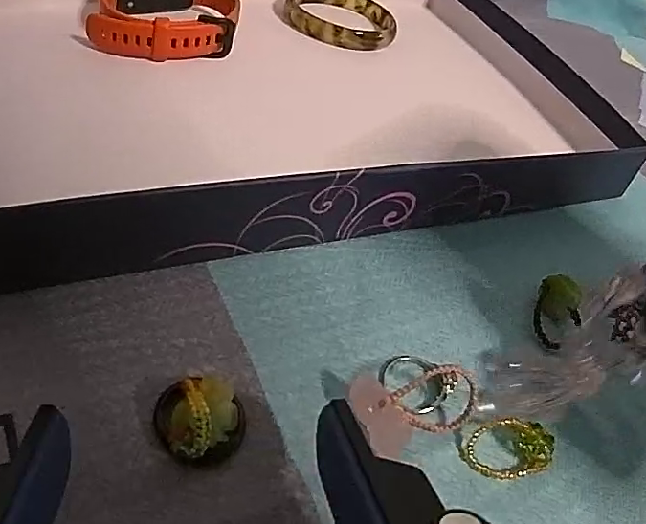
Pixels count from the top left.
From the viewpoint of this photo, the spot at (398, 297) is 182 mm away.
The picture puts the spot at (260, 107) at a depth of 229 mm.
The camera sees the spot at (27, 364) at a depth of 132 mm.
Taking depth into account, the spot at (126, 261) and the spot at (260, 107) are 102 mm apart.
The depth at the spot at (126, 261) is 154 mm.
